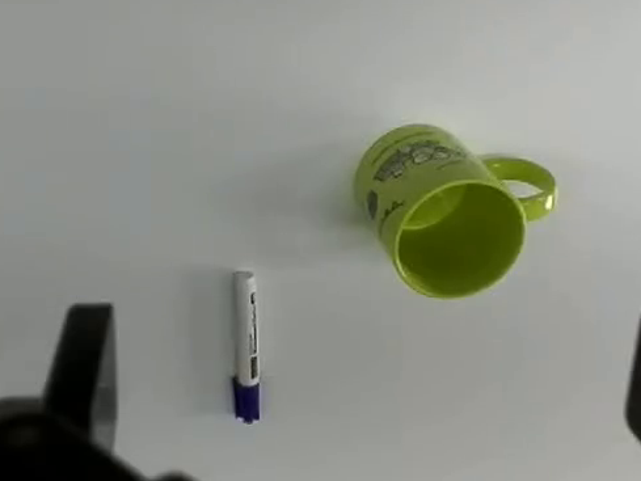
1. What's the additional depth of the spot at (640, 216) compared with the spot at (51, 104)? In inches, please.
5.9
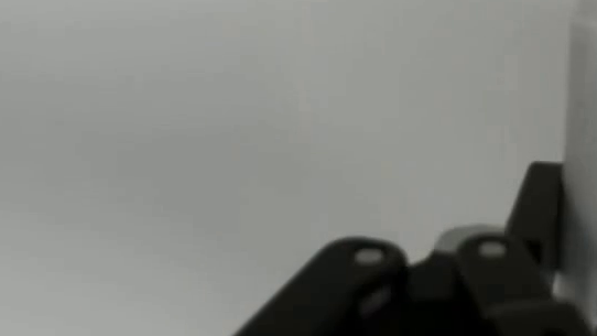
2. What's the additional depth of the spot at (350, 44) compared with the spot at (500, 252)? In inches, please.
6.7
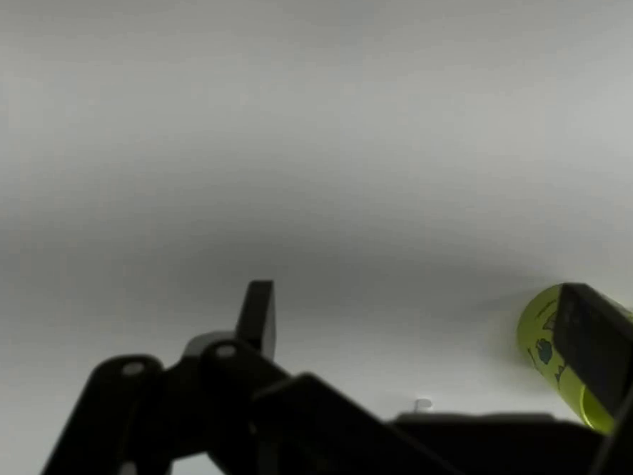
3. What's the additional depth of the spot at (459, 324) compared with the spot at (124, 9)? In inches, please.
3.9
